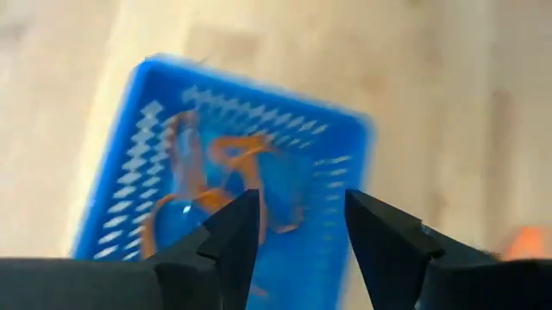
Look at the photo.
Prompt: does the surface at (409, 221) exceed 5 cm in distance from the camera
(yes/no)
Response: Yes.

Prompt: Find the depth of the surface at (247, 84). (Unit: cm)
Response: About 13.0 cm.

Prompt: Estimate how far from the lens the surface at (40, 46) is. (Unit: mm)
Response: About 170 mm.

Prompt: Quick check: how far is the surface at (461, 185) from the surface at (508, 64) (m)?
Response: About 0.115 m.

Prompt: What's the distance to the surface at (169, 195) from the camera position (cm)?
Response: About 17.0 cm.

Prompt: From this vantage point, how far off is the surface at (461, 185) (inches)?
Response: About 8.3 in.

